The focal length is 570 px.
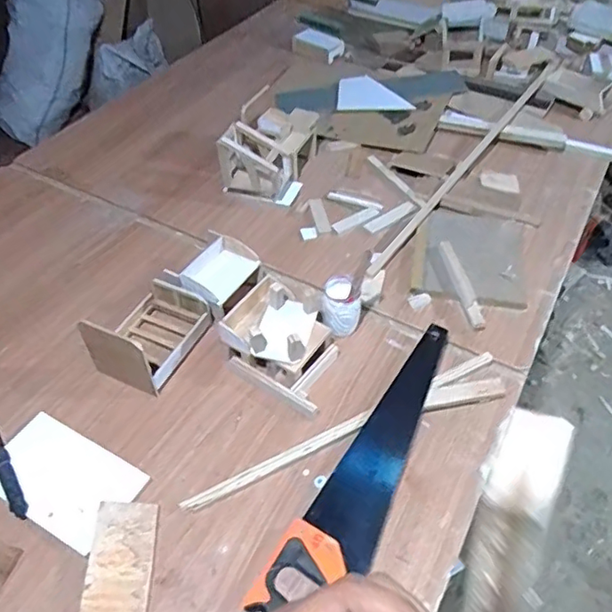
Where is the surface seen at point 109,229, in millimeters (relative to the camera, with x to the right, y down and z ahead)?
(-401, -157, 1163)

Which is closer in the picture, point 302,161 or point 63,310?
point 63,310

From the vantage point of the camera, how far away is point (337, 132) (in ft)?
4.52

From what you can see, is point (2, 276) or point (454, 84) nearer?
point (2, 276)

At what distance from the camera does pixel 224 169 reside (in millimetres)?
1191

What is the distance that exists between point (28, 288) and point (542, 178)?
1.09m

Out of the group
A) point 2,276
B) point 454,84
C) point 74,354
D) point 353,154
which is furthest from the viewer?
point 454,84

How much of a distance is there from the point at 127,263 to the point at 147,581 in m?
0.58

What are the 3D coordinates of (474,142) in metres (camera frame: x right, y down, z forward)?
(0.418, -0.405, 1.398)

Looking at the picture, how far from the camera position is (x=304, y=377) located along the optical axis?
2.899 ft

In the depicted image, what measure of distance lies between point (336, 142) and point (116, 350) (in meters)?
0.76

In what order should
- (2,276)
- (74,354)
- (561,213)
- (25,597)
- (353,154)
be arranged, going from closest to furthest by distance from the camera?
1. (25,597)
2. (74,354)
3. (2,276)
4. (561,213)
5. (353,154)

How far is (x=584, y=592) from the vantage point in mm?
1346

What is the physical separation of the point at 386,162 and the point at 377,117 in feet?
0.53

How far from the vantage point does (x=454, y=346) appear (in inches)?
37.12

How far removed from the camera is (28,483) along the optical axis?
30.18 inches

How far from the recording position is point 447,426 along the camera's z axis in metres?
0.85

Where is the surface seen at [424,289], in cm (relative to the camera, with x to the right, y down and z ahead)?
(21.5, -3.0, 102.5)

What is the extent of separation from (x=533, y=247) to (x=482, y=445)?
45.4 centimetres

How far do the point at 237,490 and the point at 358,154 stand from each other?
0.84 m

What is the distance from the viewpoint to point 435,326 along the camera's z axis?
949 millimetres

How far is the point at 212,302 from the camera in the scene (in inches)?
36.96

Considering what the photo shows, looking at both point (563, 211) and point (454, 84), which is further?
point (454, 84)
